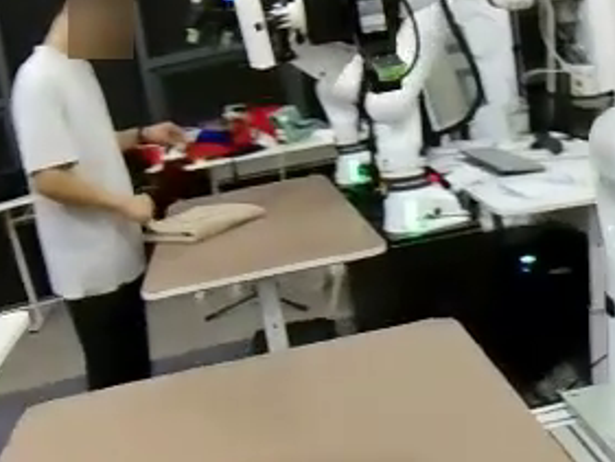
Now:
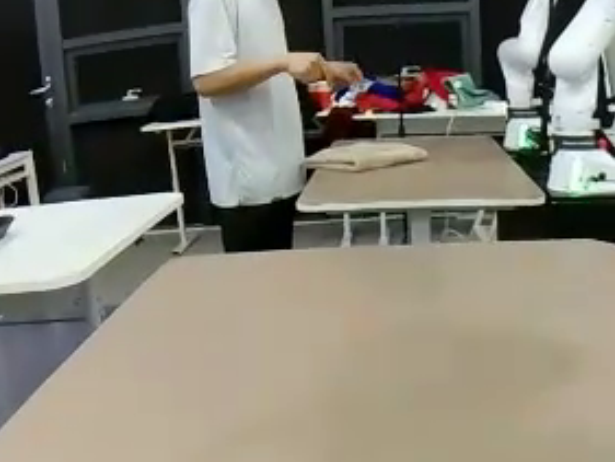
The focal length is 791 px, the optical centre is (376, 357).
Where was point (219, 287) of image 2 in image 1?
[80, 445]
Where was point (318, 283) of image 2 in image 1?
[174, 425]
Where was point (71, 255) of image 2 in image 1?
out of view
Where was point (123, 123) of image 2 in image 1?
out of view
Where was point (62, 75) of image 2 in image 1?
out of view
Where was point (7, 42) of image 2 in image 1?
out of view
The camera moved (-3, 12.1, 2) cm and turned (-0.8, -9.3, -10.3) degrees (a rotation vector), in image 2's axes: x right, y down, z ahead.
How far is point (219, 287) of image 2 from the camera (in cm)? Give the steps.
Same point in image 1: (80, 445)
Lens distortion: too large to triangulate
Depth by eye ≈ 90.2 cm
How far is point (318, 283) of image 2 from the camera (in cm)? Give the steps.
Same point in image 1: (174, 425)
Lens distortion: small
With the camera's turn undone = (174, 425) rotated by (0.8, 9.3, 10.3) degrees = (298, 387)
Parallax in y = 387 - 283 = 104 px
Pixels from centre = 387 - 357 = 30 px
Depth = (focal length × move down - pixels from centre × move ahead) / parallax = (791 × 12.1 - 30 × 2) / 104 = (9571.1 - 60) / 104 = 9511.1 / 104 = 91.5 cm
